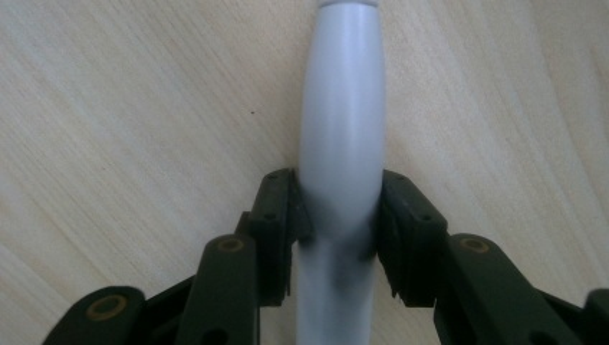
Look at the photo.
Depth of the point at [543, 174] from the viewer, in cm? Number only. 11.4
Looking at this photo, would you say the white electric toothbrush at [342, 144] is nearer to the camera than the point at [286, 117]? yes
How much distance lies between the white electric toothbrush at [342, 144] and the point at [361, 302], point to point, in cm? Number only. 4.8
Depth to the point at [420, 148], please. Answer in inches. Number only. 4.4
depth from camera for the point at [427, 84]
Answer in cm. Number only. 10.5
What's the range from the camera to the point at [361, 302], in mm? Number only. 93
